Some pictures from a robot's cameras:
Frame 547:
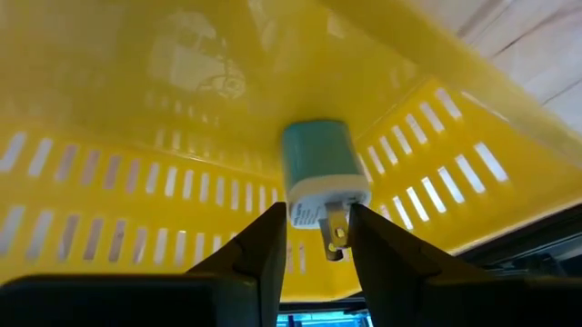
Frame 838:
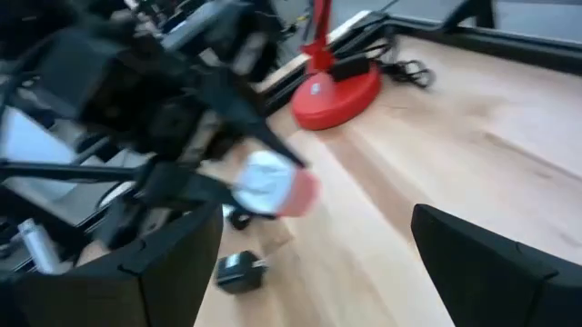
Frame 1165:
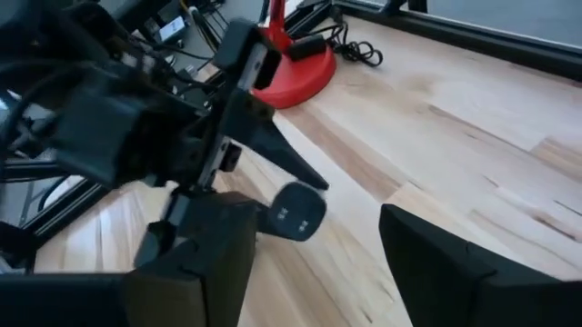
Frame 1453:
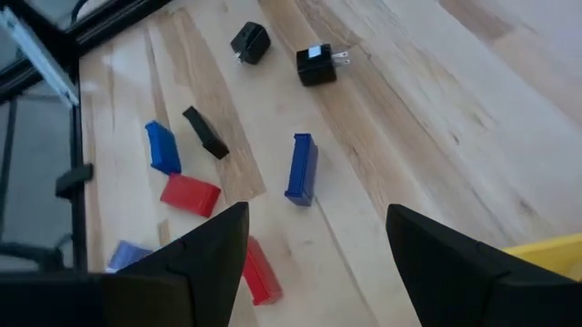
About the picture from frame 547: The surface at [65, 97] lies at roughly 9.8 cm from the camera.
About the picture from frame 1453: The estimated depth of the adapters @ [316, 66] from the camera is 31.3 cm.
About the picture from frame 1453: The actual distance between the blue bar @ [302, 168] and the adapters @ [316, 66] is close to 11.8 cm.
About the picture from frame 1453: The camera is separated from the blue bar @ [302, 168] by 26.7 cm.
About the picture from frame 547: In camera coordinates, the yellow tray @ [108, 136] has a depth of 11.4 cm.
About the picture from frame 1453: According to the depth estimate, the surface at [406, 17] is 33.8 cm from the camera.
